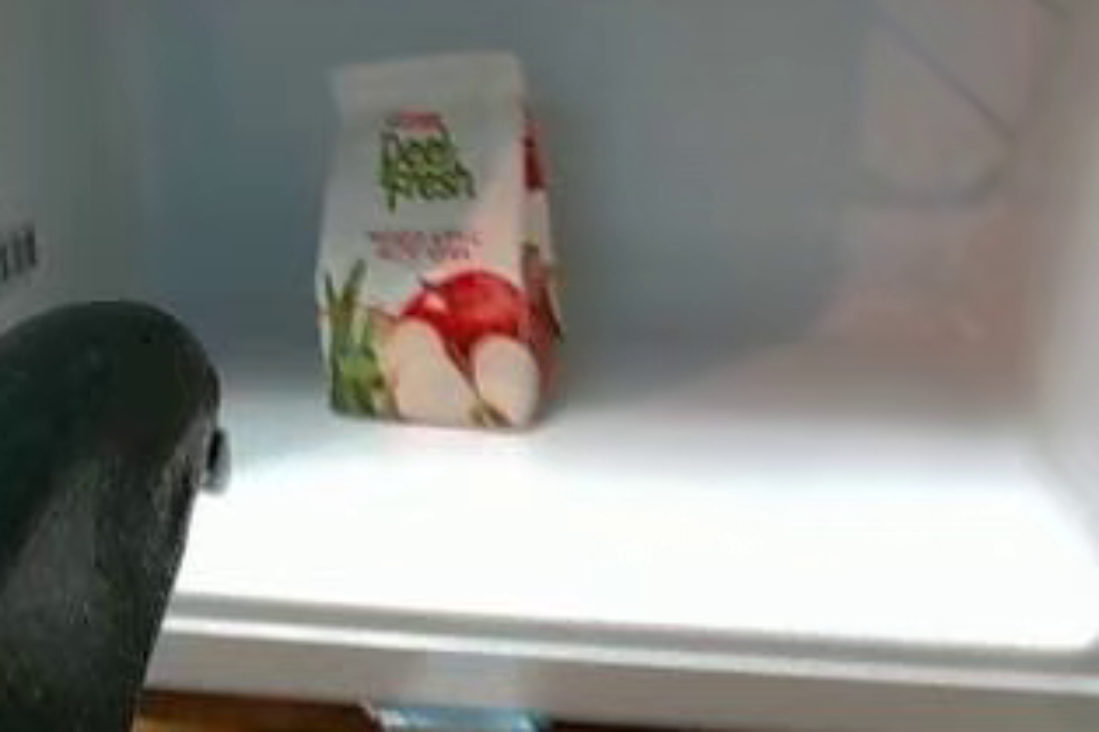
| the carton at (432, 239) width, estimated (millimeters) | 75 |
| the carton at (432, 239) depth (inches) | 17.9 |
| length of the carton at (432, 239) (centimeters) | 12.0 |
